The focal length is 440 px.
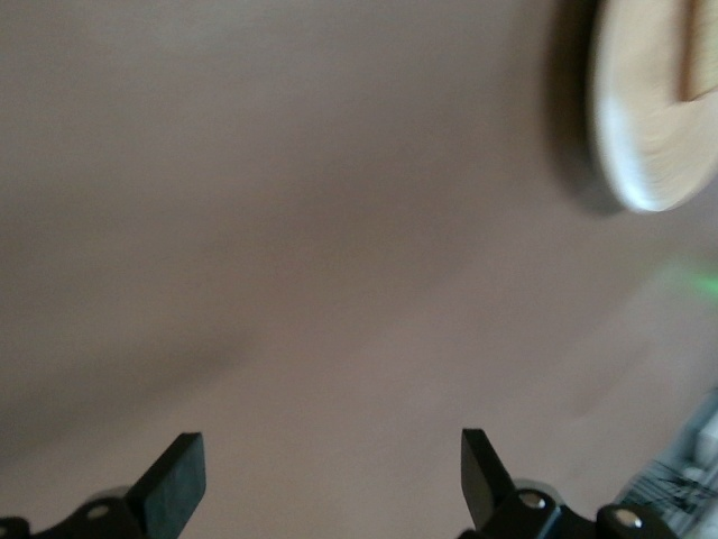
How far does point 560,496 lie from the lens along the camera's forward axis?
628 millimetres

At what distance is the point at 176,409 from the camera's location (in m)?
0.270

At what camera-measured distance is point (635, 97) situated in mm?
409

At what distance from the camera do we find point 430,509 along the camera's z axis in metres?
0.455

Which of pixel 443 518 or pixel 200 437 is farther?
pixel 443 518

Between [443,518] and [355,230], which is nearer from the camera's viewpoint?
[355,230]

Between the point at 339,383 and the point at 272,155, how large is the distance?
6.97 inches

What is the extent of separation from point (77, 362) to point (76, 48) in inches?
6.11

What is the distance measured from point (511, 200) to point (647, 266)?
0.309m

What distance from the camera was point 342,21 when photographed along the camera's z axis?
0.256m

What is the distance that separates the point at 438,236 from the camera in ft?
1.137

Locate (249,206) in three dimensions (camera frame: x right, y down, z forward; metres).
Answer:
(-0.067, -0.041, 0.258)

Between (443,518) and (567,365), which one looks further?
(567,365)

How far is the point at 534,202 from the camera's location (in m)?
0.400

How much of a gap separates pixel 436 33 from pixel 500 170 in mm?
123

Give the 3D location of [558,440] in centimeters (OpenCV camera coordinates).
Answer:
(25.8, 22.0, 57.0)

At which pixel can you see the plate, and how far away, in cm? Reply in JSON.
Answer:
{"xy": [644, 124], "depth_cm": 43.0}

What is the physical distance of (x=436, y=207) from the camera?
0.338 metres
